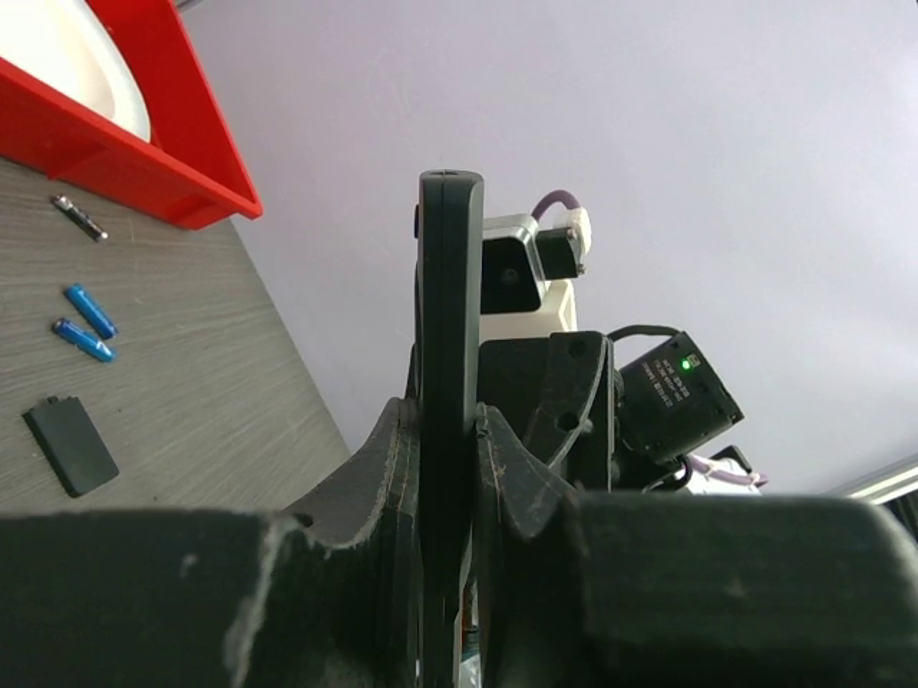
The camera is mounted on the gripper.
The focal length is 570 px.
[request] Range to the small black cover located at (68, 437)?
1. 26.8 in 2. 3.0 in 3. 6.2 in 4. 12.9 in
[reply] 4.
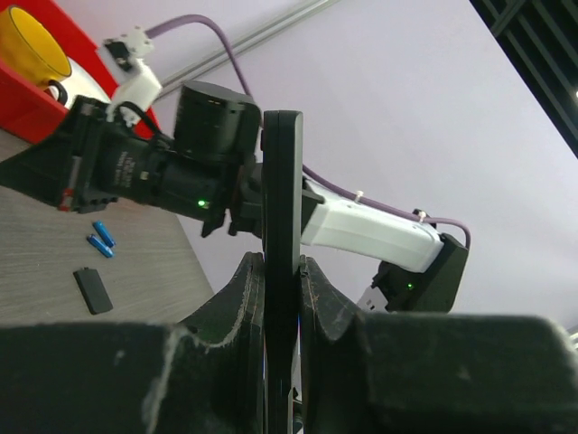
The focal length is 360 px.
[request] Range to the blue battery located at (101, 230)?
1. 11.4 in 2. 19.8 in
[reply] 2.
